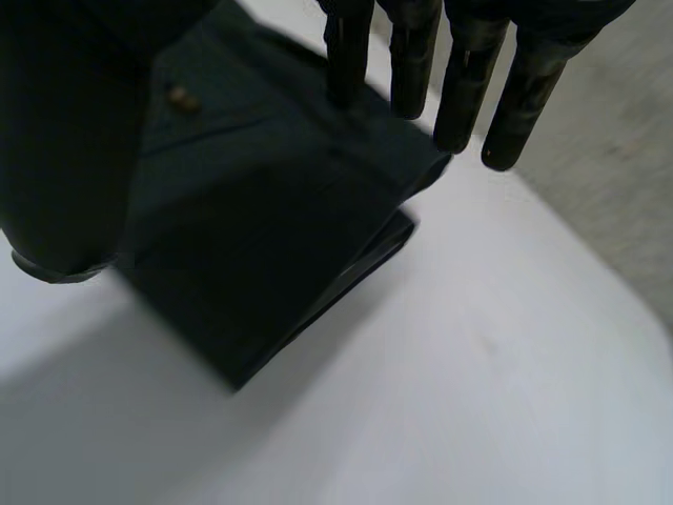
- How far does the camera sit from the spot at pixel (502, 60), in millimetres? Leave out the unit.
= 560
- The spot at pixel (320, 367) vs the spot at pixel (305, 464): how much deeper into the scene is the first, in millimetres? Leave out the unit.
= 34
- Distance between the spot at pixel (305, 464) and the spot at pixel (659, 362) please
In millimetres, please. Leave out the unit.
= 520
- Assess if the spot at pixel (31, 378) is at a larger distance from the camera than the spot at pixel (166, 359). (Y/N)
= N
